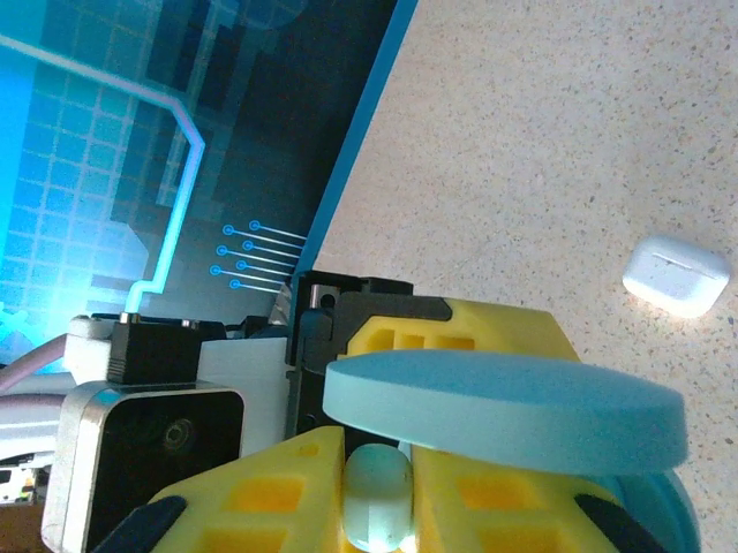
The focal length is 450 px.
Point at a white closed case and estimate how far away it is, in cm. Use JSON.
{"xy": [676, 274], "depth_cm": 29.3}
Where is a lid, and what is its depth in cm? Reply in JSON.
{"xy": [503, 408], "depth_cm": 5.7}
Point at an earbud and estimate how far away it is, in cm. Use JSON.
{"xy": [378, 495], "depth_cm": 8.2}
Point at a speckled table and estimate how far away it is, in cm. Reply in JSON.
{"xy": [554, 138], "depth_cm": 41.2}
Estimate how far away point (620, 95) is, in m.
0.367
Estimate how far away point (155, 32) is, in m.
0.572
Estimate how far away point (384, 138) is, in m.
0.638
